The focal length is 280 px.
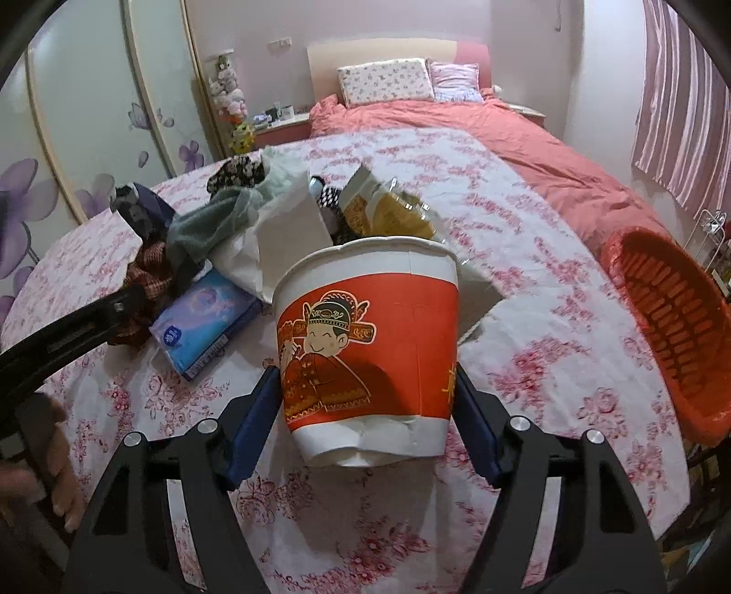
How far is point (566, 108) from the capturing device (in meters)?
1.872

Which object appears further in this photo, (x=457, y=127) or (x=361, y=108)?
(x=361, y=108)

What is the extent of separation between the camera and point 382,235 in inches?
7.06

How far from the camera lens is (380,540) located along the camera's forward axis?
0.088 metres

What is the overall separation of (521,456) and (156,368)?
0.687ft

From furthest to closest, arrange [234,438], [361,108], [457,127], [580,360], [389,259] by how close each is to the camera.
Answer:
[361,108] > [457,127] > [580,360] > [389,259] > [234,438]

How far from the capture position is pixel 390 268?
0.102m

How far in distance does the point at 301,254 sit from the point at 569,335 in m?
0.166

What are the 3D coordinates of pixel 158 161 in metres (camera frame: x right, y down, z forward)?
(-1.177, -0.773, 1.134)

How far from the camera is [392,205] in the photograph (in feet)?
0.571

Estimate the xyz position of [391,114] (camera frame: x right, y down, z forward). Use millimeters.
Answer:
(149, -1073, 1401)

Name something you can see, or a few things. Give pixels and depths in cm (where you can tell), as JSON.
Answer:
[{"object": "pink bed", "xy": [525, 136], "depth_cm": 112.8}, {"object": "blue tissue pack", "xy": [205, 324], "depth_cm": 15.0}, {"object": "orange basket", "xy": [672, 320]}, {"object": "floral tablecloth", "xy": [548, 357], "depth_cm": 13.6}, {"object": "yellow snack bag", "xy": [389, 210], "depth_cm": 17.6}]

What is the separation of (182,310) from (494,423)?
0.184 meters

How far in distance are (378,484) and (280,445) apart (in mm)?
51

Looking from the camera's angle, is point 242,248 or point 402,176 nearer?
point 242,248

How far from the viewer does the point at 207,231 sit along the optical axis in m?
0.166

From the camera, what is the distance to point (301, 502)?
10.2 cm

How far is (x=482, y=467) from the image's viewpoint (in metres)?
0.067
